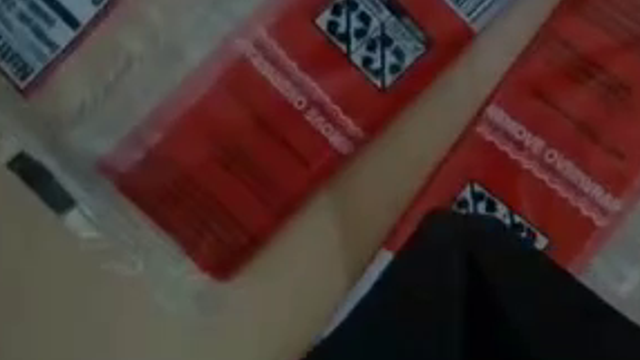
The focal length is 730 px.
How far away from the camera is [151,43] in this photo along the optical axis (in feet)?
0.614

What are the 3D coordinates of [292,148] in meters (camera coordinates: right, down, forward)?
(-0.006, -0.008, 0.181)

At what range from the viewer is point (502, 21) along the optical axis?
173 mm

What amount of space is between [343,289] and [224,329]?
0.104 feet

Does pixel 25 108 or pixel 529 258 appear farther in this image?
pixel 25 108

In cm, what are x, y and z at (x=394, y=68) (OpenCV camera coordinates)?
(1.9, -2.8, 17.6)

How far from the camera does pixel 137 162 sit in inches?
7.45

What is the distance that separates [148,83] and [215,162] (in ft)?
0.087

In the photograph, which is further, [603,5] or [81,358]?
[81,358]

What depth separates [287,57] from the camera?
18.1 cm

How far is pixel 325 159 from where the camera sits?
0.590 ft

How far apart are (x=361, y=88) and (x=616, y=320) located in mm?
117

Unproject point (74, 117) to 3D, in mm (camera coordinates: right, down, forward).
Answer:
(-62, -16, 192)

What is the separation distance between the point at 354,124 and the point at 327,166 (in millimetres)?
12

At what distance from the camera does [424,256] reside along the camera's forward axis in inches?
3.45

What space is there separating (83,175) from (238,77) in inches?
1.86

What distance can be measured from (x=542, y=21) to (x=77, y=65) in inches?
4.66

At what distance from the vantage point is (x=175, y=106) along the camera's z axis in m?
0.187

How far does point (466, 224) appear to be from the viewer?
9.9 cm

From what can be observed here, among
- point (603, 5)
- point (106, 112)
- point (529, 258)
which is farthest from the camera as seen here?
point (106, 112)

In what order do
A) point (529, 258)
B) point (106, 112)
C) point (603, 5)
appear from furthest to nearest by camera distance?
point (106, 112)
point (603, 5)
point (529, 258)

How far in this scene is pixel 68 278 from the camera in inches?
7.66

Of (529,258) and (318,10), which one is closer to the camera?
(529,258)
